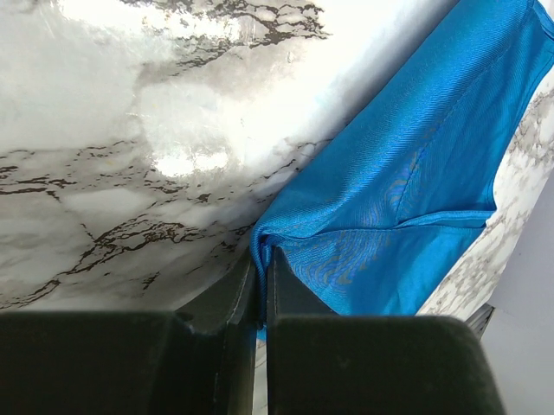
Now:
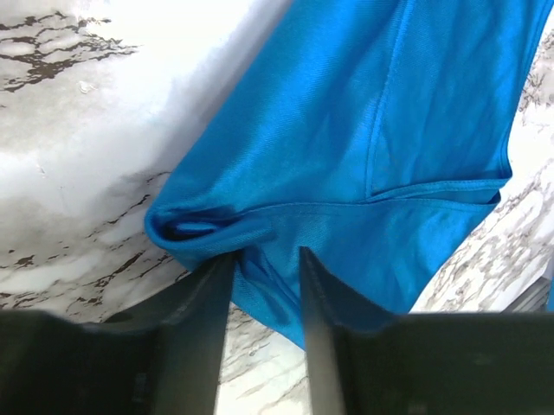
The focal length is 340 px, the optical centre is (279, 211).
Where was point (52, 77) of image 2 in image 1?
[276, 43]
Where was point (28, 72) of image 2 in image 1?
[265, 35]
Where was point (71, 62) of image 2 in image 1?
[290, 35]
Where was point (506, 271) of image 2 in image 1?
[469, 290]
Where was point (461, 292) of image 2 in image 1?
[440, 303]
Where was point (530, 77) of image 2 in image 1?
[521, 127]
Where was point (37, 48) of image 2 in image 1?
[276, 18]
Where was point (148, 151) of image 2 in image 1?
[307, 122]
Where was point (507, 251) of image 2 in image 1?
[474, 272]
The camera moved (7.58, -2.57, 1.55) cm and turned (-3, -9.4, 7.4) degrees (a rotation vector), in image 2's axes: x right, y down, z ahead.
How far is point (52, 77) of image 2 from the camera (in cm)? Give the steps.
Match in image 1: (276, 43)
Lens distortion: small
Corrected for the turn = (276, 43) rotated by (3, 9.4, -7.4) degrees = (309, 17)
Parallax in x = 309 - 52 = 257 px
Pixels from centre = 309 - 279 = 30 px
Depth = (focal length · move right - pixels from centre · move ahead) / parallax = (340 · 7.58 - 30 · 1.55) / 257 = (2577.2 - 46.5) / 257 = 2530.7 / 257 = 9.8 cm
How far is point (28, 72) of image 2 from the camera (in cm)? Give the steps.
Match in image 1: (265, 35)
Lens distortion: small
Corrected for the turn = (265, 35) rotated by (3, 9.4, -7.4) degrees = (297, 11)
Parallax in x = 297 - 28 = 269 px
Pixels from centre = 297 - 279 = 18 px
Depth = (focal length · move right - pixels from centre · move ahead) / parallax = (340 · 7.58 - 18 · 1.55) / 269 = (2577.2 - 27.9) / 269 = 2549.3 / 269 = 9.5 cm
